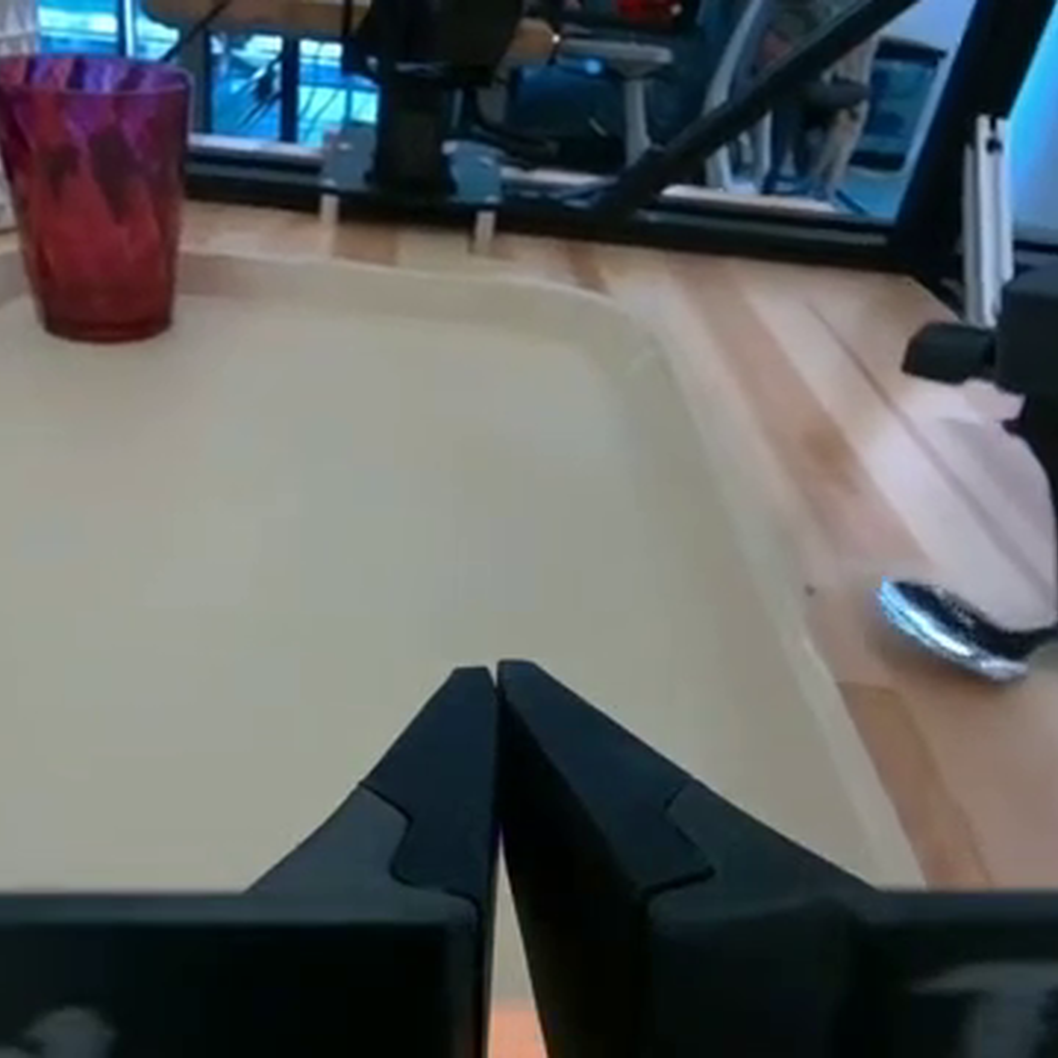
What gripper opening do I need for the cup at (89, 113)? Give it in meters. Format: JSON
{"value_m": 0.072}
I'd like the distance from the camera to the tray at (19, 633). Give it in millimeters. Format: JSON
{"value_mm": 286}
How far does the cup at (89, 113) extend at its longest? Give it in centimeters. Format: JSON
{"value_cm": 13.3}
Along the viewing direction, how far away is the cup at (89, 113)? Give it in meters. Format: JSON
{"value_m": 0.392}
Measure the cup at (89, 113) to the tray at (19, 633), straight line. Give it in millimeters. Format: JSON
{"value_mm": 231}
